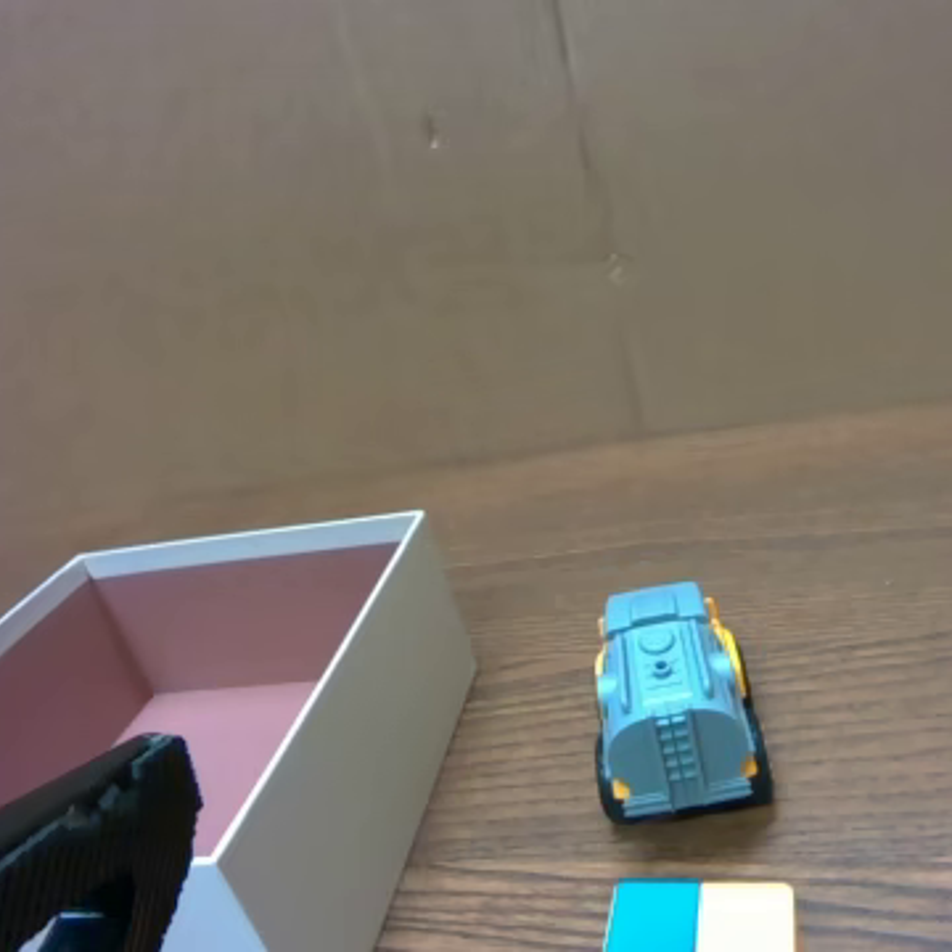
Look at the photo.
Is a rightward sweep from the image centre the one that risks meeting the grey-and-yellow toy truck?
Yes

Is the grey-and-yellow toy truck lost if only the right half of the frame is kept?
No

